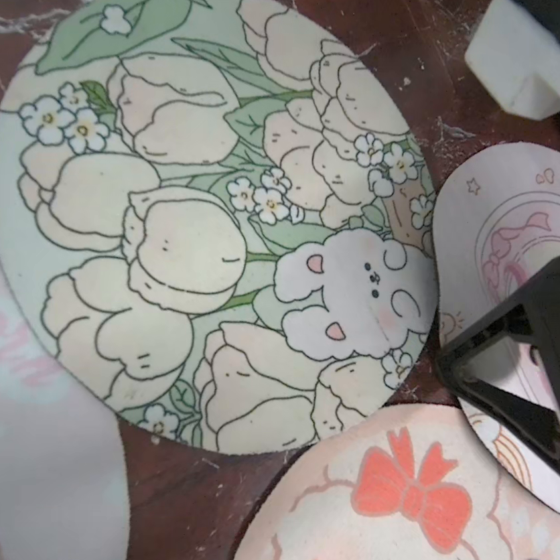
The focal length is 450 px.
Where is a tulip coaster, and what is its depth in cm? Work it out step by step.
Location: (210, 182)
Edge pixels: (27, 316), (403, 118)
Apparent span = √((403 − 27)² + (316 − 118)²) = 425 px
Real span ≈ 17.8 cm
Distance from the camera = focal length × real span / apparent span = 450 × 17.8 / 425 = 18.8 cm
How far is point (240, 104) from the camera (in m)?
0.19
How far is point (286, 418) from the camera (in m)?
0.17
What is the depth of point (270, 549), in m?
0.16
